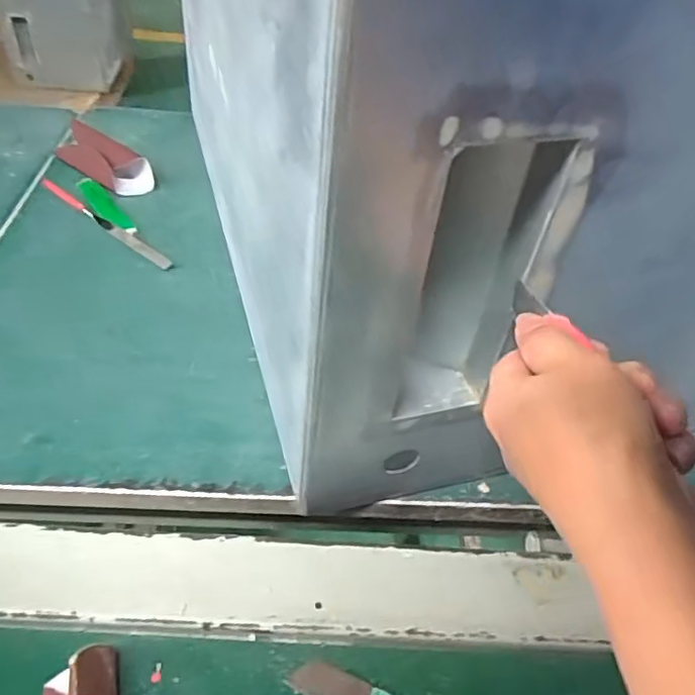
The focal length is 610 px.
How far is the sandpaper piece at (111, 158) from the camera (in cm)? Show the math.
Edges: (67, 143), (152, 191)
Actual span: about 9.3 cm
Span in pixels = sqrt((152 - 67)^2 + (191 - 143)^2) = 98 px
Depth = focal length * actual span / span in pixels = 610 * 9.3 / 98 = 57.9 cm
